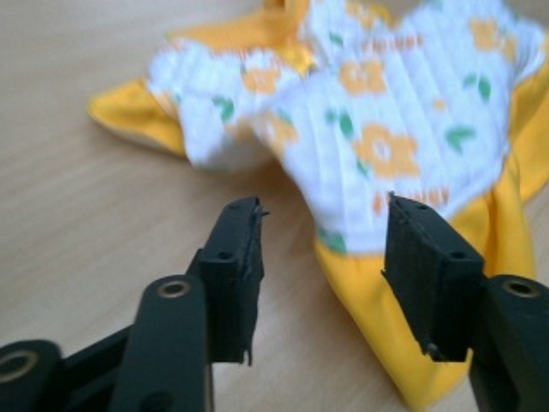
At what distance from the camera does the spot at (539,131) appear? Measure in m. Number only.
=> 0.232
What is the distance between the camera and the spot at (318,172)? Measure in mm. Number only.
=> 156
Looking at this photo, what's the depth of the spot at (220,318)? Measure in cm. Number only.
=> 7.7
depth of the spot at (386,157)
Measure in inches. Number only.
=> 6.5
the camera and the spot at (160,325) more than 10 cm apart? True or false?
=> False
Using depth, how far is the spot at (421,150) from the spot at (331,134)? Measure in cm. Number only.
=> 4.2
